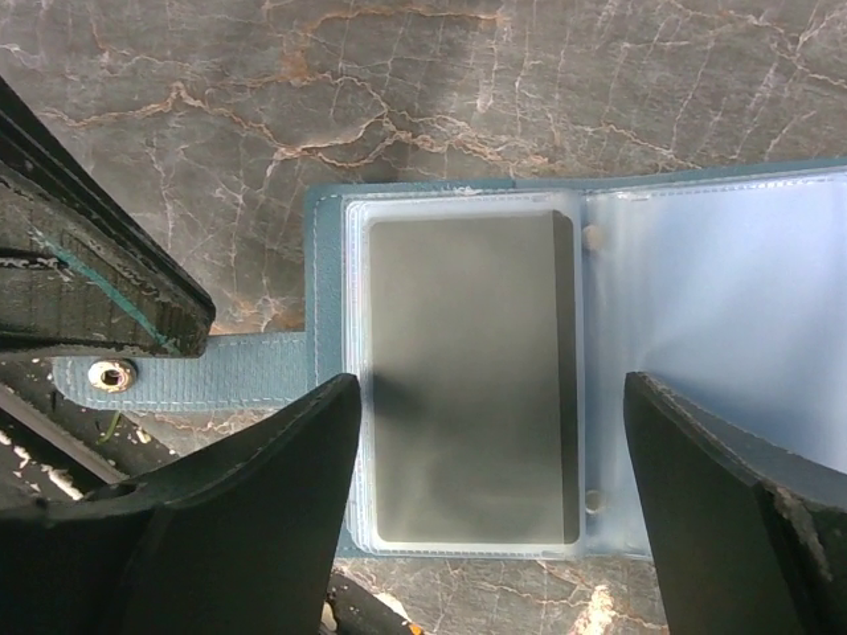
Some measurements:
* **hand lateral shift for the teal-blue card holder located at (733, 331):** right by 6.1 centimetres
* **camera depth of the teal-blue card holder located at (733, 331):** 14.5 centimetres
